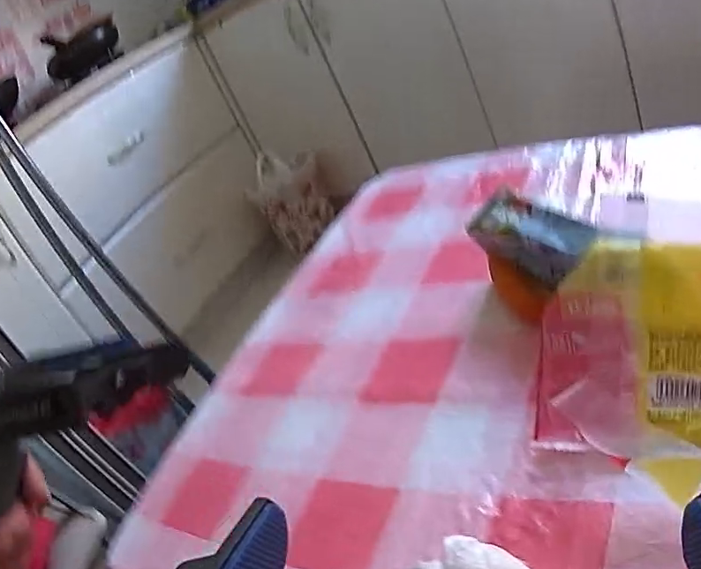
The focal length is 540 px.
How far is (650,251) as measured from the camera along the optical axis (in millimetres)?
248

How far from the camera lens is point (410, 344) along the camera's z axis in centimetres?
35.9

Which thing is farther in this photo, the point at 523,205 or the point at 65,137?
the point at 65,137

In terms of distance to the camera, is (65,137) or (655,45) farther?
(65,137)

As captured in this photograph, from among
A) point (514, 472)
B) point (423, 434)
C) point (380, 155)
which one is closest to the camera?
point (514, 472)

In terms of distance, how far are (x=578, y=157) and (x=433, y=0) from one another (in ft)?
2.85

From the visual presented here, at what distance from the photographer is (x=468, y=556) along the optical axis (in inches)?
7.81

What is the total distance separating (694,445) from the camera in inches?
7.65

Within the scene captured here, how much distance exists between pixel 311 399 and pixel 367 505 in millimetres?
107

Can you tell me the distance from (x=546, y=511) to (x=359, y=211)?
16.19 inches

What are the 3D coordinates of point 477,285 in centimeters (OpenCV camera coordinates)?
(9.0, 0.0, 37.9)

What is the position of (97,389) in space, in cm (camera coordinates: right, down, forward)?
(-9.6, 3.5, 18.5)

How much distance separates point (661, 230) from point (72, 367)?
282mm

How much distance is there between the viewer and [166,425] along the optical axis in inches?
36.26

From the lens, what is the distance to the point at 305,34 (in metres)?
1.35

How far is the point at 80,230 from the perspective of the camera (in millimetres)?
778

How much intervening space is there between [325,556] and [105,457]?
575 millimetres

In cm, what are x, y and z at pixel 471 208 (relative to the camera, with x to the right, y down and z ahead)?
(10.6, -6.9, 47.5)

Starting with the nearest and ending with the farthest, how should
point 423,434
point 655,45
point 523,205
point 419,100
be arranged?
point 423,434, point 523,205, point 655,45, point 419,100

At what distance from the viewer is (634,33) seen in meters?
0.95

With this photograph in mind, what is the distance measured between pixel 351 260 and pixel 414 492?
0.27 m

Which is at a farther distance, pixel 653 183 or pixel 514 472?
pixel 653 183

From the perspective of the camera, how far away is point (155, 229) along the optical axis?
139.8 centimetres
